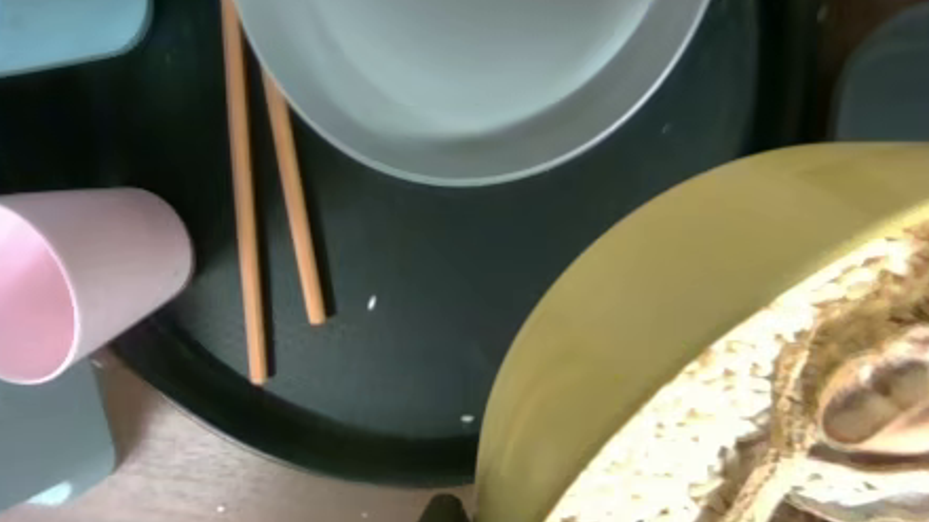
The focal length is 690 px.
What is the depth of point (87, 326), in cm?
26.5
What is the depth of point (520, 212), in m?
0.28
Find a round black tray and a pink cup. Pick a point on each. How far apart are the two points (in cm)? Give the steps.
Round black tray: at (444, 258), depth ≈ 29.9 cm
Pink cup: at (26, 282), depth ≈ 29.5 cm
Gap in the image plane ≈ 18.1 cm
Depth gap = 29.9 - 29.5 = 0.4 cm
Distance = sqrt(gap in the image plane^2 + depth gap^2) = sqrt(18.1^2 + 0.4^2) = 18.1 cm
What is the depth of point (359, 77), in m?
0.28
